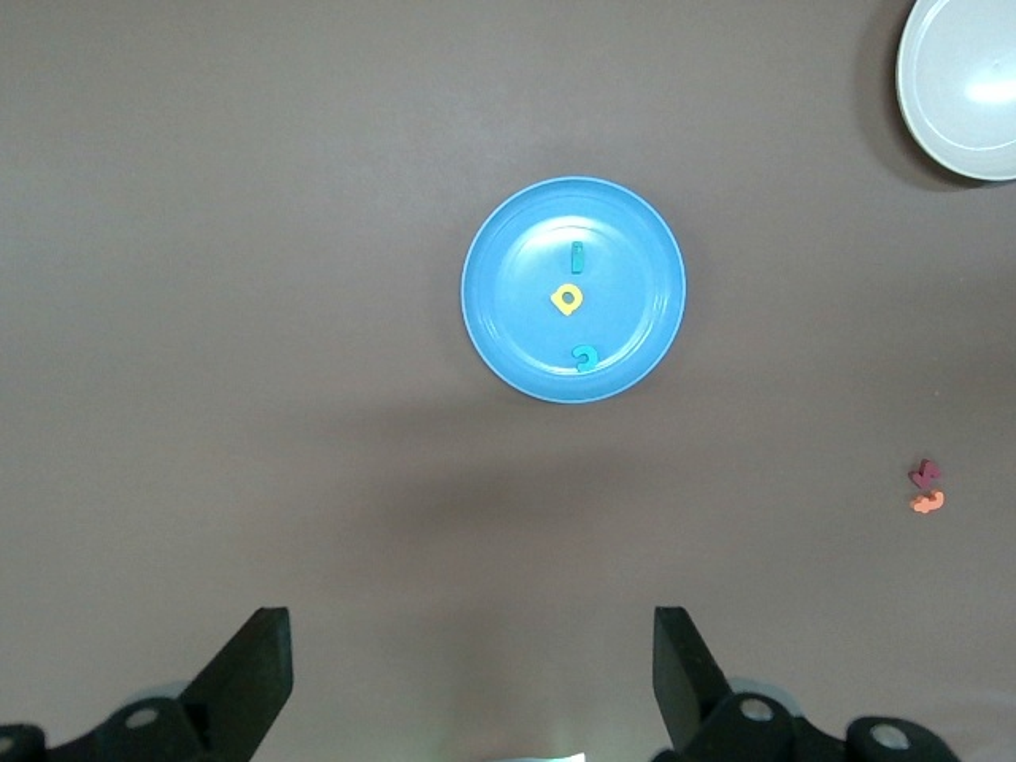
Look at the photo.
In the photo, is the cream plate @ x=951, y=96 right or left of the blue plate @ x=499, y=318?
right
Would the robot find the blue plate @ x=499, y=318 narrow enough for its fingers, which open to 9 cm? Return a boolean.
false
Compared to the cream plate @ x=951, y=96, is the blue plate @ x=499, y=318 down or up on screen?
down
